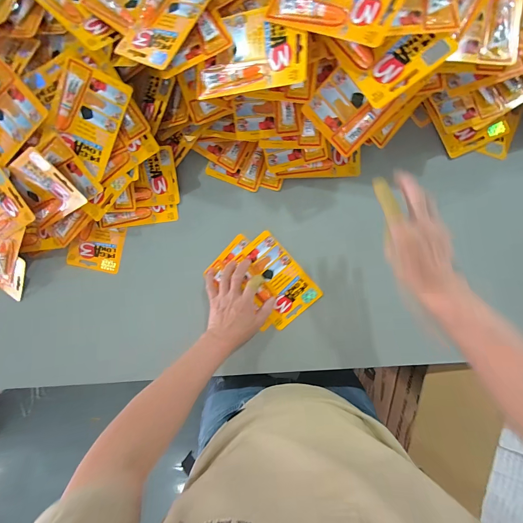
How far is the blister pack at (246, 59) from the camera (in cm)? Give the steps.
Endpoints: (198, 70), (306, 70)
Real size ~ 15.1 cm
Size in pixels = 306 - 198 = 108 px
Focal length ~ 280 px
Depth = focal length * real size / size in pixels = 280 * 15.1 / 108 = 39.1 cm
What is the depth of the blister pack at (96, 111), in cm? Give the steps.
Endpoints: (121, 81), (88, 171)
Real size ~ 15.6 cm
Size in pixels = sqrt((121 - 88)**2 + (171 - 81)**2) = 96 px
Depth = focal length * real size / size in pixels = 280 * 15.6 / 96 = 45.5 cm
